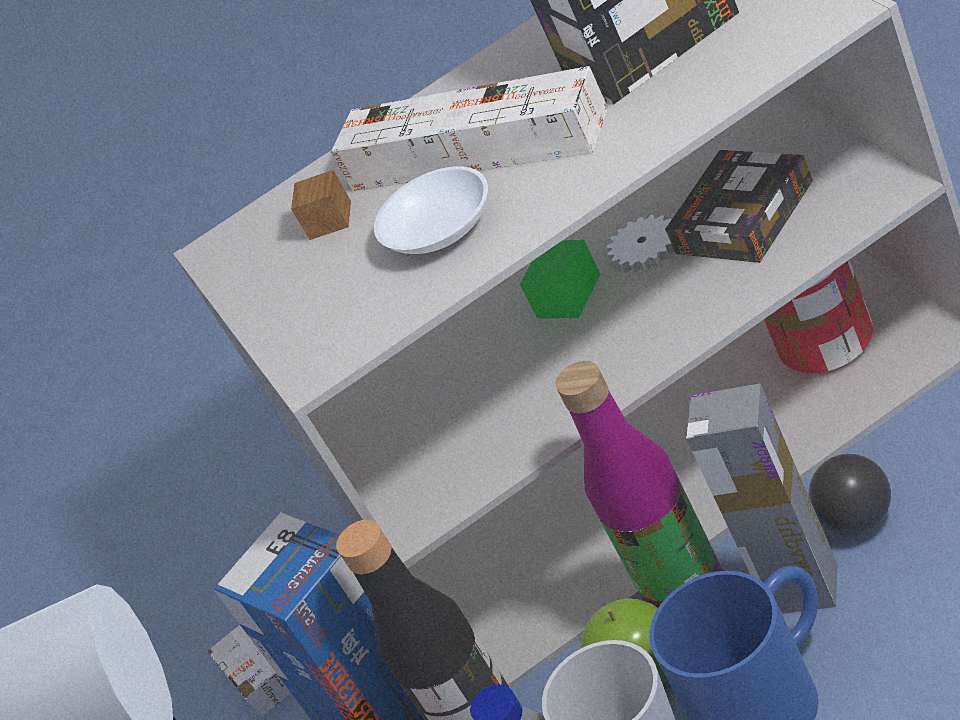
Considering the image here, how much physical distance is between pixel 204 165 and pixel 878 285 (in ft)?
2.822

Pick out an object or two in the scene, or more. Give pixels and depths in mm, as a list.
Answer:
- block [321,205]: 1275 mm
- ball [850,494]: 1292 mm

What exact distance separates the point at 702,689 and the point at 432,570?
0.337m

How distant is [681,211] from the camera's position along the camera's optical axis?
4.480 ft

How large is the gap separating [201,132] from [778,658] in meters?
1.160

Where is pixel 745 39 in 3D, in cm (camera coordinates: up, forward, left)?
(21.4, 126.1, -17.7)

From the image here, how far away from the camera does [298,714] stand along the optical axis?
4.652 ft

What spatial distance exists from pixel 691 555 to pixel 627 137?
0.285 metres

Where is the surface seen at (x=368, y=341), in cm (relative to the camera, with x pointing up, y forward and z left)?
(1.2, 118.5, 7.0)

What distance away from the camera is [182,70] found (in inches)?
89.01

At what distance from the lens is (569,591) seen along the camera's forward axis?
4.559ft

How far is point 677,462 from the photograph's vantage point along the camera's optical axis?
1.442 m

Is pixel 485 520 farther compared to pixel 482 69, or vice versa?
pixel 485 520

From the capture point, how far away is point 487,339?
4.564 feet

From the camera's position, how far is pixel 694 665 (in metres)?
1.262

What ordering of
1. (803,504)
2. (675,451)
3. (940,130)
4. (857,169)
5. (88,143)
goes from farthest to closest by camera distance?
(88,143) → (940,130) → (675,451) → (857,169) → (803,504)

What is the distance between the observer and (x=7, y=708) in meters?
0.802
